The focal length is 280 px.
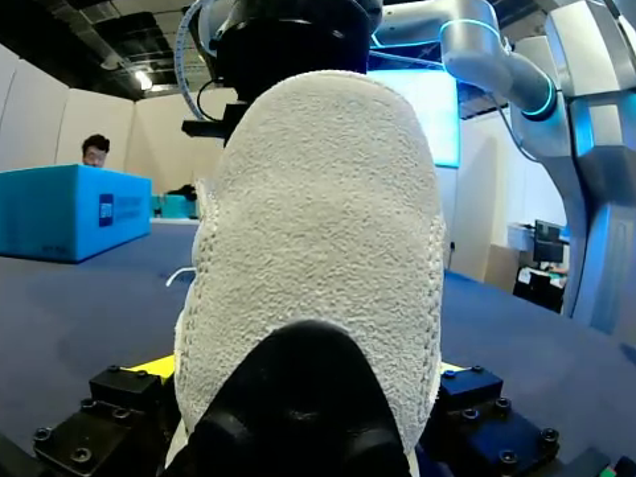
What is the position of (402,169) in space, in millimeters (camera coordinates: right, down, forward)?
(20, -16, 63)

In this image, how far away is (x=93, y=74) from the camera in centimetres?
292.2

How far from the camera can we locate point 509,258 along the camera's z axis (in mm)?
2442

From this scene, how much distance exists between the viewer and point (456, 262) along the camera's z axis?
8.671ft

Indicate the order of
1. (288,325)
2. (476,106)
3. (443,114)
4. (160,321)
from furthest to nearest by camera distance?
(476,106) → (443,114) → (160,321) → (288,325)

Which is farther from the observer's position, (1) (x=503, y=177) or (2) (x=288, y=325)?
(1) (x=503, y=177)

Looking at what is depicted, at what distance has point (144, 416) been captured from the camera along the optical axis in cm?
5.0

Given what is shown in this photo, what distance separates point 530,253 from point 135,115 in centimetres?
421.9

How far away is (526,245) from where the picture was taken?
7.459ft

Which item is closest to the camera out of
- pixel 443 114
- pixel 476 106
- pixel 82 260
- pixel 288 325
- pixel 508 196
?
pixel 288 325

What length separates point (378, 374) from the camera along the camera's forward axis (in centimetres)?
5.0

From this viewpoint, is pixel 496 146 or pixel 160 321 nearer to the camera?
pixel 160 321

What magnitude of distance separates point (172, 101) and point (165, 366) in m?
2.868

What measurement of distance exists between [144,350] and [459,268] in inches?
117.67

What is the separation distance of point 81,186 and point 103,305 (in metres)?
0.217

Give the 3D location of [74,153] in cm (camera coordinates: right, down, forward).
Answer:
(-213.4, -79.0, 169.6)

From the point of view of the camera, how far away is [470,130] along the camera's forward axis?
257.8 centimetres

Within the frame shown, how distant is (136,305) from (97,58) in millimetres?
5228

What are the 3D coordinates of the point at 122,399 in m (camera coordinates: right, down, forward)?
(-0.051, 0.043, 0.051)

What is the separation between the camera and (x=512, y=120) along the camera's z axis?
54.0 cm

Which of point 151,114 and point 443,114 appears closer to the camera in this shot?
point 443,114

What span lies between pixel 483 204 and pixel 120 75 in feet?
18.675

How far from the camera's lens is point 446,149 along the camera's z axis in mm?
1522
